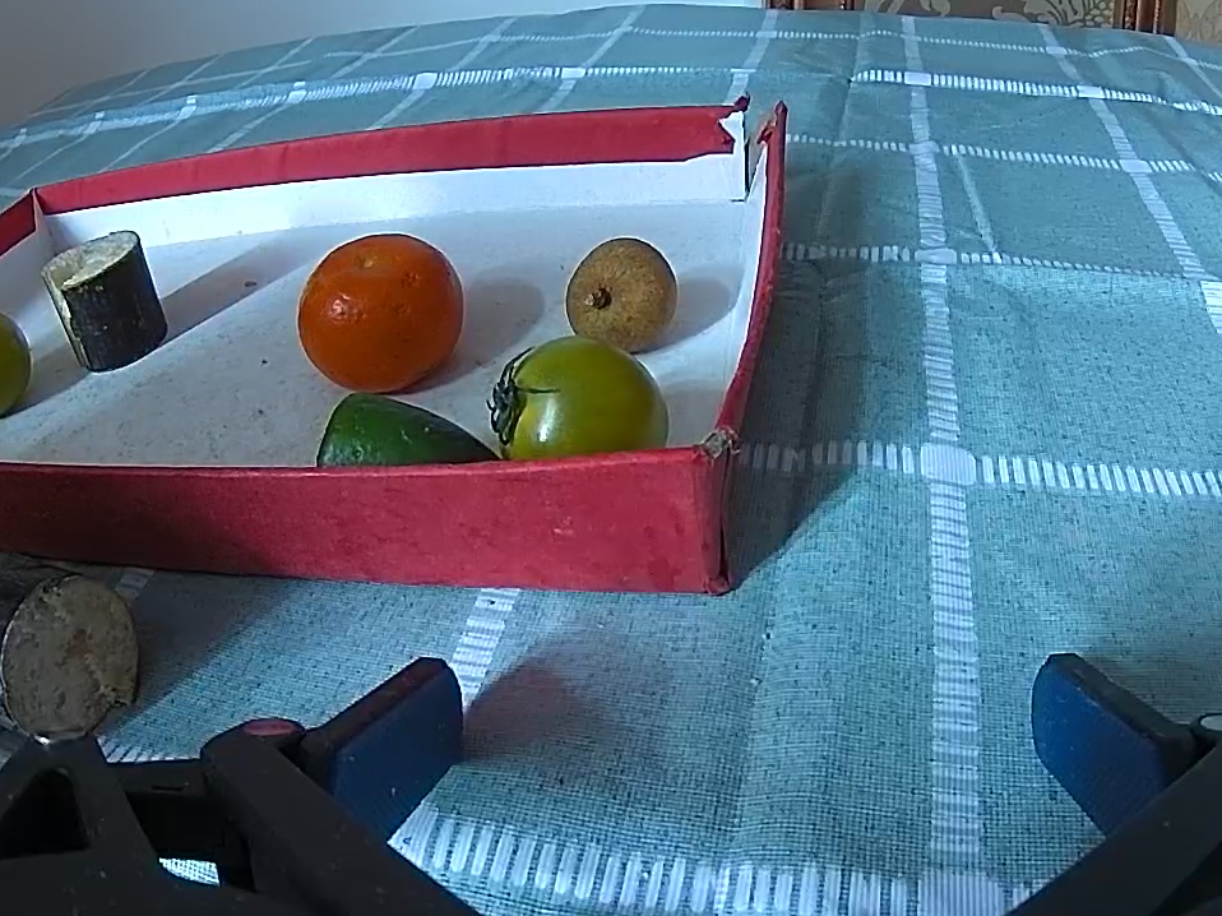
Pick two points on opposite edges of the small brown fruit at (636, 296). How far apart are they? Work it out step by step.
Real size: about 2.7 cm
Edges: (573, 274), (674, 309)
Size in the image = sqrt((674 - 573)^2 + (309 - 274)^2) = 107 px
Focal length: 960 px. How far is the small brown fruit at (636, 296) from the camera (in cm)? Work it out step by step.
Depth = focal length * real size / size in the image = 960 * 2.7 / 107 = 24.2 cm
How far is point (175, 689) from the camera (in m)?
0.16
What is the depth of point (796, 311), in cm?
26.6
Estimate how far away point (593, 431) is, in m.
0.18
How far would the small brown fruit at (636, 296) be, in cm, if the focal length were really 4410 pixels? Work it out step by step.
Depth = focal length * real size / size in the image = 4410 * 2.7 / 107 = 111.3 cm
